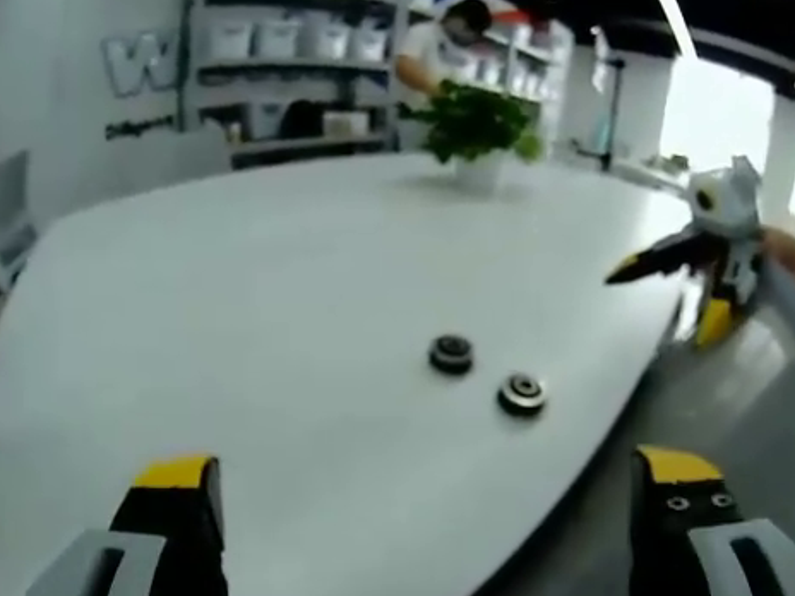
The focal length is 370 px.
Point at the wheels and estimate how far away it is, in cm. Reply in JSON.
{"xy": [451, 355], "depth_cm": 32.5}
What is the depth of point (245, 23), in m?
1.50
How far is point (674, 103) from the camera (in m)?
3.60
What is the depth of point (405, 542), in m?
0.18
